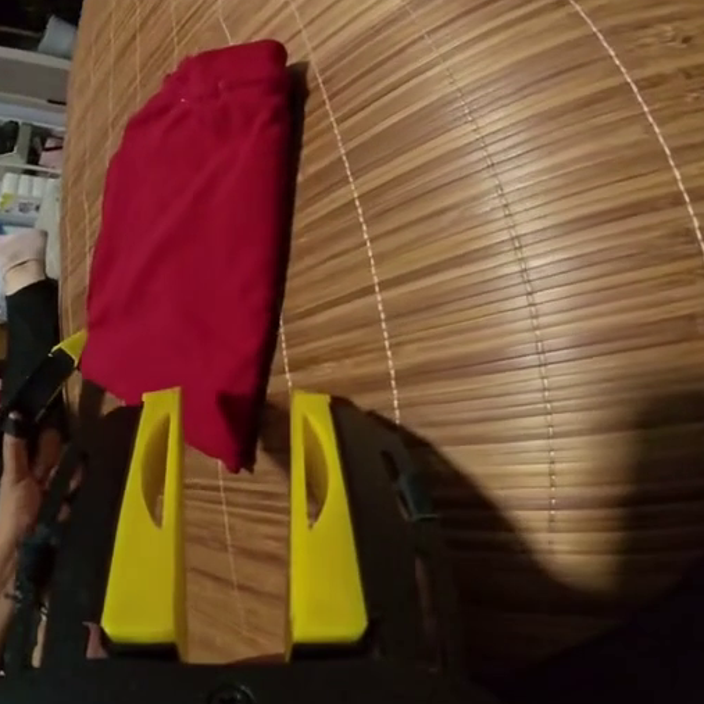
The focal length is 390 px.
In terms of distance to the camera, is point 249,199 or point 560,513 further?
point 249,199

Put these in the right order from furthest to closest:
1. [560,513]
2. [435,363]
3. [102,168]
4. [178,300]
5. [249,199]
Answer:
[102,168], [178,300], [249,199], [435,363], [560,513]

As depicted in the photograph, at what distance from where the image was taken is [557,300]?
0.131 meters

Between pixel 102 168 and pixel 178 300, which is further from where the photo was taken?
pixel 102 168

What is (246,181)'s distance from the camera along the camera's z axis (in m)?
0.193

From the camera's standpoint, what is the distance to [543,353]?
13.3 centimetres

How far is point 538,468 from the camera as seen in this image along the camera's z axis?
132 millimetres

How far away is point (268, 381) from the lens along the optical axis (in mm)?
206

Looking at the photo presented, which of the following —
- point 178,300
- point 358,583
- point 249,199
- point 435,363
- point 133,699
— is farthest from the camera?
point 178,300

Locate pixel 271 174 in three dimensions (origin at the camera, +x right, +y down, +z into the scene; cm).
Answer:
(-3.7, -9.2, 18.9)

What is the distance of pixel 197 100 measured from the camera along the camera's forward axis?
0.214 metres

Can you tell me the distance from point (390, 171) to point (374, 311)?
6.2cm

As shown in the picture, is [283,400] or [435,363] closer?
[435,363]

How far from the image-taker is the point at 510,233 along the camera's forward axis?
13.9 cm

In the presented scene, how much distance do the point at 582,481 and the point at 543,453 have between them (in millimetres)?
17

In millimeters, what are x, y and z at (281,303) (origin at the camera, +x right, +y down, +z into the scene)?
(-36, -26, 203)

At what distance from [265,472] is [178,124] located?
0.242 m

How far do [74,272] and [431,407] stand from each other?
0.464 meters

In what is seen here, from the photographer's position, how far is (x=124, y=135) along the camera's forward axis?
281 mm

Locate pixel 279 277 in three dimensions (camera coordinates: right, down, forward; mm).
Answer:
(-37, -40, 201)

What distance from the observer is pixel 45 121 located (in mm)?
1766

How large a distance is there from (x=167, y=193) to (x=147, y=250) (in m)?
0.043

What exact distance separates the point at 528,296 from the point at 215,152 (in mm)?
188
